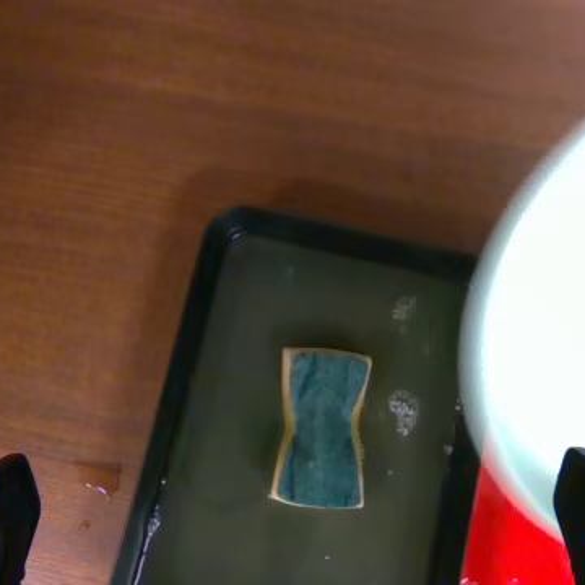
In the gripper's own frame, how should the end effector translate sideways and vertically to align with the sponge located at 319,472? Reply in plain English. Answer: To center the sponge located at 319,472 on the tool axis, the gripper moves 0.012 metres right and 0.156 metres down.
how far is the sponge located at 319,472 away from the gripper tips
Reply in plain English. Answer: The gap from the gripper tips to the sponge located at 319,472 is around 0.224 metres.
